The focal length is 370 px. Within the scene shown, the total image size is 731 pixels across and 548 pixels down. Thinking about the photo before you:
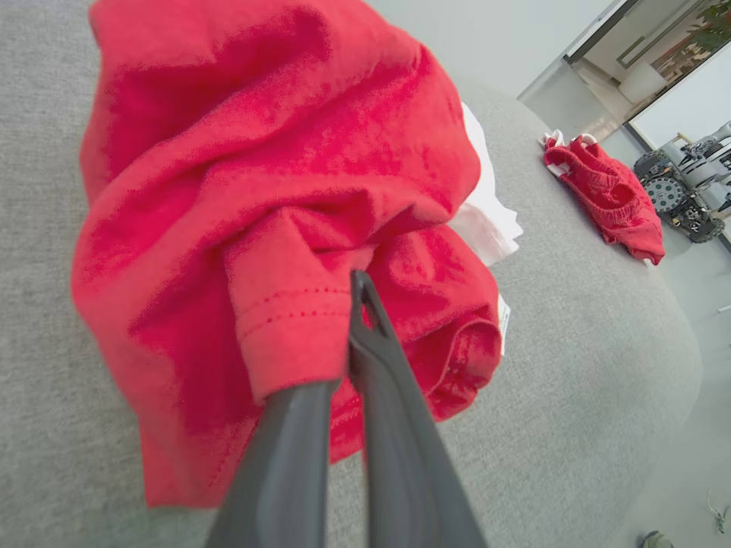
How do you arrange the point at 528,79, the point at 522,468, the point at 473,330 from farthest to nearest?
the point at 528,79, the point at 522,468, the point at 473,330

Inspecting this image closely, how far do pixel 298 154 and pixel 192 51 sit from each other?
0.034 metres

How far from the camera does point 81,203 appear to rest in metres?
0.126

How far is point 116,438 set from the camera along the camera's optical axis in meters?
0.105

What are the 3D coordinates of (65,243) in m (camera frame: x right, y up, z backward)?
(-0.103, 0.010, -0.117)

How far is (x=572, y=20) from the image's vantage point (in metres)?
0.876

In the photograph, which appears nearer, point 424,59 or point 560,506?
point 424,59

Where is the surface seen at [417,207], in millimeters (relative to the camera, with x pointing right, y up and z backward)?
(15, 20, -111)

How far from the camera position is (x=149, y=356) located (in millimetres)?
84

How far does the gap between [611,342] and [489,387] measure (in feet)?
0.598

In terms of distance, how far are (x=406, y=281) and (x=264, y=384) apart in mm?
88

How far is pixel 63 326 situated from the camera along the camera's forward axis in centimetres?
10.8

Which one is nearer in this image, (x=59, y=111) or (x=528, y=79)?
(x=59, y=111)

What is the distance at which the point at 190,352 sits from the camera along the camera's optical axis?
0.089 meters

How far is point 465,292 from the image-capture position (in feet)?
0.488

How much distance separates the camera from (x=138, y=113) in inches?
3.25

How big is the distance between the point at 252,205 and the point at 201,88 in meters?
0.032

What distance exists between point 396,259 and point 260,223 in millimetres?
75

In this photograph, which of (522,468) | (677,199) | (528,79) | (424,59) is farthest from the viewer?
(677,199)

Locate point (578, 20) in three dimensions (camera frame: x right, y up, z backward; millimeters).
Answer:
(504, 600, -884)

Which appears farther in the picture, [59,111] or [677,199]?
[677,199]

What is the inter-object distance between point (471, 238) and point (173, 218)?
0.490 feet

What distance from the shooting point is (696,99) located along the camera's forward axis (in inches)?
125.74
